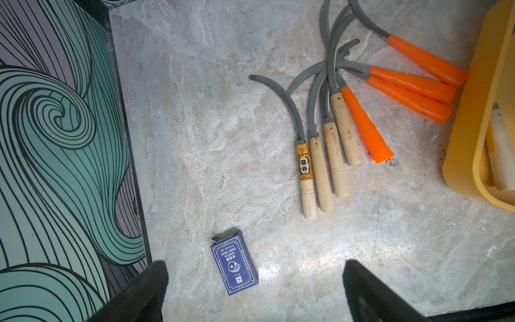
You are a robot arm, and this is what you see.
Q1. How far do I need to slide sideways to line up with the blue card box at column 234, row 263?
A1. Left: 1.4in.

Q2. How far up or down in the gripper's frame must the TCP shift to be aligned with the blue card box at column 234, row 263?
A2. Down: 8.5in.

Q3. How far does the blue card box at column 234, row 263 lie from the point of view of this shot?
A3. 13.1in.

